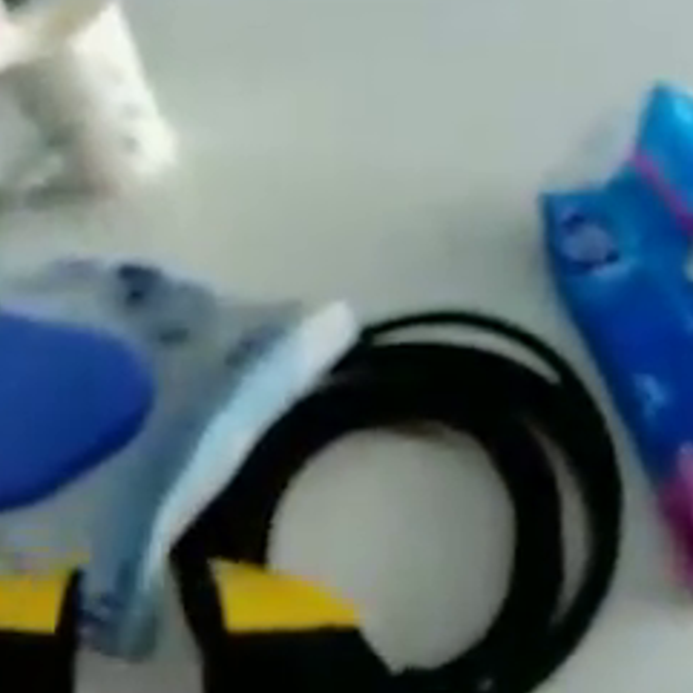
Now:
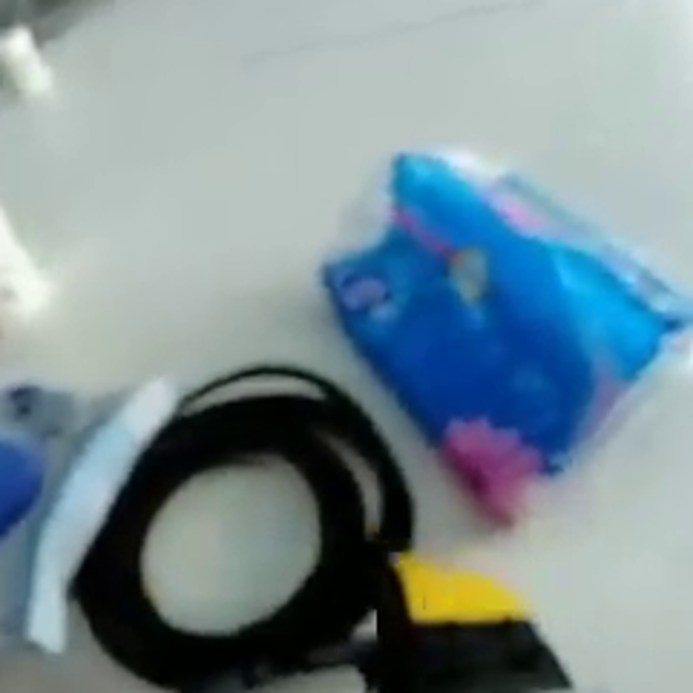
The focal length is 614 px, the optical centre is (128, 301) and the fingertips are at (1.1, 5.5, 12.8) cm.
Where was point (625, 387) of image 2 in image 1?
out of view
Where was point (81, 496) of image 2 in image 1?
[221, 437]
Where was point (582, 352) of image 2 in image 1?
out of view
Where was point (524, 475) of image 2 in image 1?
out of view
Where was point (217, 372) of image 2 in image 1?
[411, 305]
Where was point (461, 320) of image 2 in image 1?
out of view
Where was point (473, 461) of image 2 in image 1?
out of view
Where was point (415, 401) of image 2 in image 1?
[634, 405]
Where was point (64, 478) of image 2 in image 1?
[206, 414]
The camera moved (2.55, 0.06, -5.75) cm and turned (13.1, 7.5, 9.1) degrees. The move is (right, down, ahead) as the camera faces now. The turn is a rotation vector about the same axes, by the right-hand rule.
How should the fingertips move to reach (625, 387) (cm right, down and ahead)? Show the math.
In image 1: out of view, so can't triangulate
Depth ~ 11.7 cm
Right of the camera ~ 12.6 cm
Down from the camera ~ 2.2 cm
From the fingertips = (right, down, depth) - fingertips = (12.6, 2.2, 11.7) - (1.1, 5.5, 12.8) = (11.5, -3.3, -1.1) cm
Would the fingertips close on that exact spot? no
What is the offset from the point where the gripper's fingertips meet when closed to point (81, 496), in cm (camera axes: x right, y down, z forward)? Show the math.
In image 1: (221, 437)
Lens distortion: small
Corrected for the turn = (221, 437) rotated by (-13.1, -7.5, -9.1) degrees = (177, 580)
Parallax in x = 177 - 81 = 96 px
Pixels from centre = 177 - 128 = 49 px
Depth = (focal length * move right - pixels from centre * move ahead) / parallax = (614 * 2.55 - 49 * (-5.75)) / 96 = (1565.7 - (-281.75)) / 96 = 1847.45 / 96 = 19.2 cm
Right of the camera ~ -1.5 cm
Down from the camera ~ 6.4 cm
From the fingertips = (right, down, depth) - fingertips = (-1.5, 6.4, 19.2) - (1.1, 5.5, 12.8) = (-2.6, 0.9, 6.4) cm
Would the fingertips close on that exact spot? no
